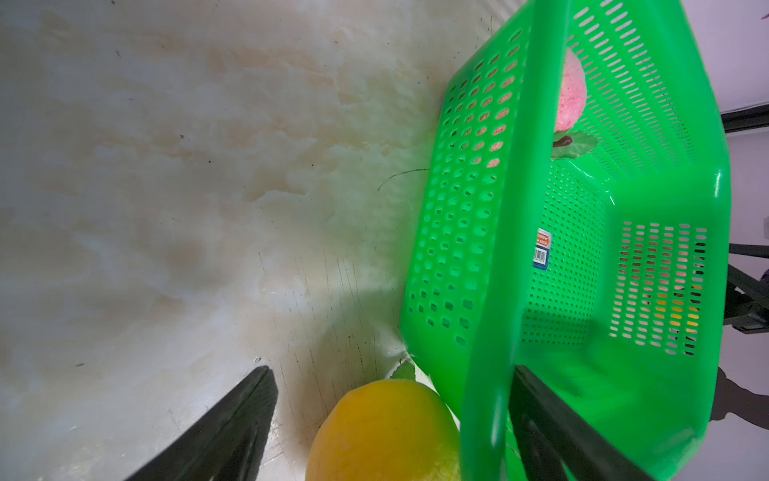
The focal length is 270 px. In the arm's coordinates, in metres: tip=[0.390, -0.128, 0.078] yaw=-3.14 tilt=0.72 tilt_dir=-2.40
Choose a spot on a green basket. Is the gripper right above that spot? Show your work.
Green basket: pixel (612, 321)
Where the gripper would land: (323, 329)
Gap right in the image ≈ 0.356 m
Gap up in the image ≈ -0.056 m (measured in the arm's xy plane; from this camera angle, the point appears above the landing spot)
Image right, in the arm's axes = (cos(yaw), sin(yaw)) = (cos(-3.14), sin(-3.14)) = (-1.000, -0.002)
Image up, in the arm's axes = (-sin(yaw), cos(yaw)) = (0.002, -1.000)
Move = gap right × image right + gap up × image up = 0.356 × (-1.000, -0.002) + (-0.056) × (0.002, -1.000) = (-0.356, 0.055) m
Goal = tip + move = (0.390, -0.128) + (-0.356, 0.055) = (0.034, -0.073) m
Distance to move = √((-0.356)² + 0.055²) = 0.360 m
Lined up (within 0.02 m)? 0.360 ≥ 0.02, so no
